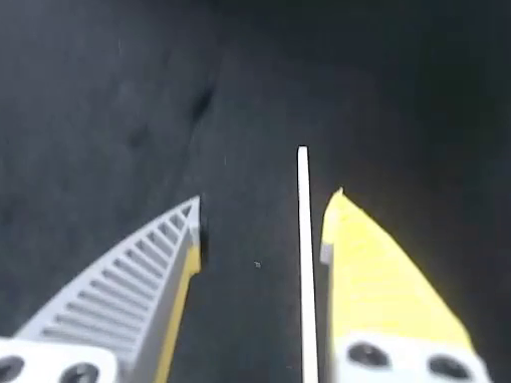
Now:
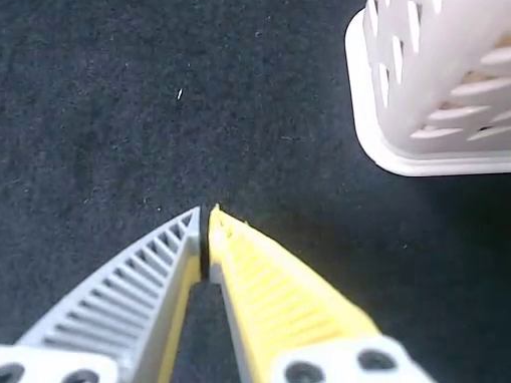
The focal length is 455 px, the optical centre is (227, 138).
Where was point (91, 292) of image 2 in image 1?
on the gripper
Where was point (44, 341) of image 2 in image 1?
on the gripper
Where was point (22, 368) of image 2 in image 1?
on the gripper
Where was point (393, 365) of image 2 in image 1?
on the gripper
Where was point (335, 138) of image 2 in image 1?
out of view
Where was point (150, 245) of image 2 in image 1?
on the gripper
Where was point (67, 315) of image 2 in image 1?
on the gripper
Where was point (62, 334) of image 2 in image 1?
on the gripper
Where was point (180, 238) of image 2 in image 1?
on the gripper
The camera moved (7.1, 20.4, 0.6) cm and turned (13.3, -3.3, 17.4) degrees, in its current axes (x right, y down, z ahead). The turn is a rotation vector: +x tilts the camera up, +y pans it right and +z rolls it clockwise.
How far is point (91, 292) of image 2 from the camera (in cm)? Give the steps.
In image 1: it moves with the camera, so can't triangulate
Depth by eye ≈ 9.5 cm
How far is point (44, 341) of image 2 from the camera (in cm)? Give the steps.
In image 1: it moves with the camera, so can't triangulate
Depth by eye ≈ 8.1 cm
